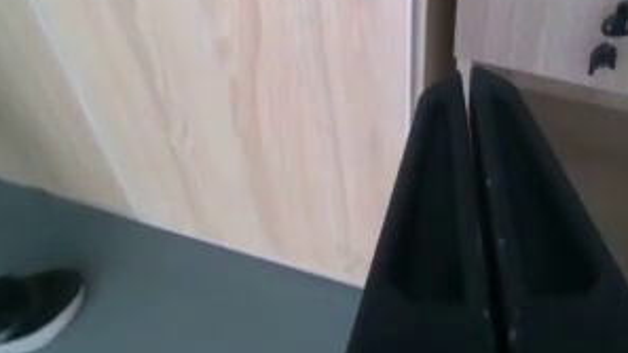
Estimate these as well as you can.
Relative to the camera, the spot at (187, 256) sits at a depth of 1.123 m.
The camera is separated from the spot at (56, 176) by 1.104 m.
Comparing the spot at (9, 239) with the spot at (584, 81), the object at greater depth is the spot at (9, 239).
The estimated depth of the spot at (352, 17) from the camera is 0.628 m.
The spot at (155, 231) sits 1.151 m from the camera.
From the lens, the spot at (316, 134) is about 0.780 m away.
